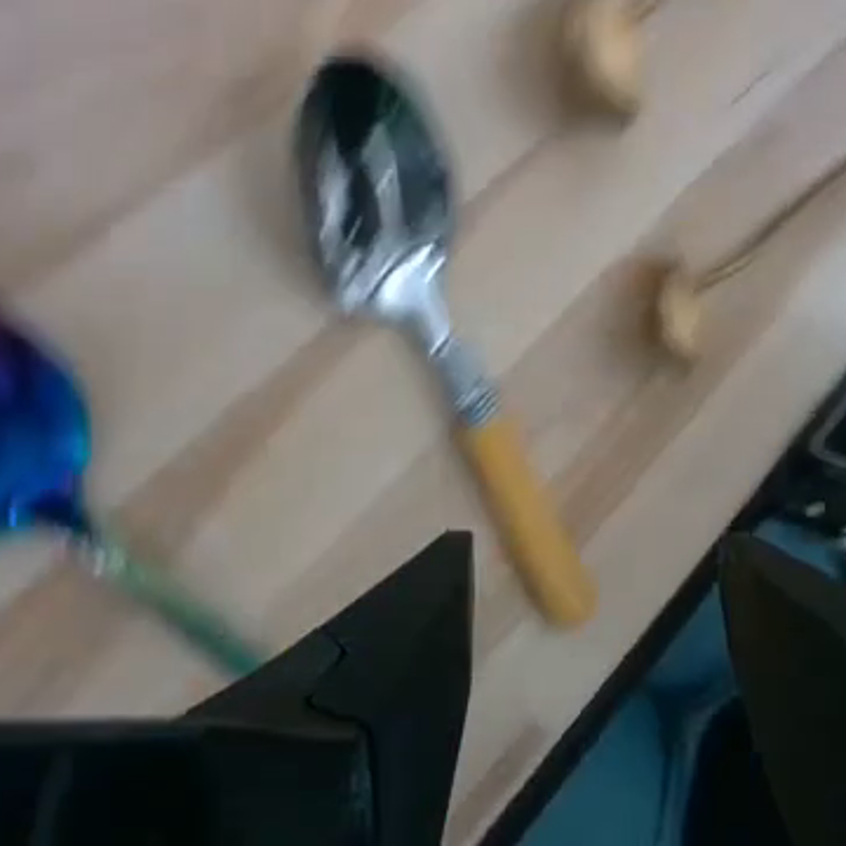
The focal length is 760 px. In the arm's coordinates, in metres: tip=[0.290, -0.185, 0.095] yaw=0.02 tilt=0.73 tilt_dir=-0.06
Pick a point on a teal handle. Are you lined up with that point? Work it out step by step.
Teal handle: pixel (139, 579)
Spot straight below the gripper: (290, 386)
Gap right in the picture ≈ -0.041 m
Gap up in the picture ≈ -0.036 m
Picture right, in the arm's axes = (cos(yaw), sin(yaw)) = (cos(0.02), sin(0.02)) = (1.000, 0.020)
Picture up, in the arm's axes = (-sin(yaw), cos(yaw)) = (-0.020, 1.000)
Move = gap right · picture right + gap up · picture up = -0.041 · (1.000, 0.020) + (-0.036) · (-0.020, 1.000) = (-0.040, -0.037) m
New position = tip + move = (0.290, -0.185) + (-0.040, -0.037) = (0.250, -0.222) m
Length of the move = √((-0.040)² + (-0.037)²) = 0.054 m
Lined up (within 0.02 m)? 0.054 ≥ 0.02, so no
